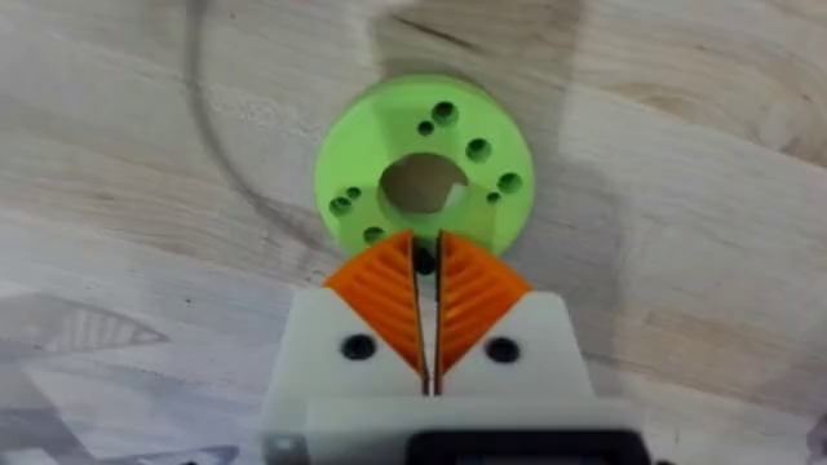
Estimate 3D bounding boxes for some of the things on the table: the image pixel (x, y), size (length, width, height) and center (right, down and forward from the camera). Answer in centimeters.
1. green ring-shaped disc: [451, 118]; [8.6, 7.1, 2.1]; [0.5, -2.9, 19.5] cm

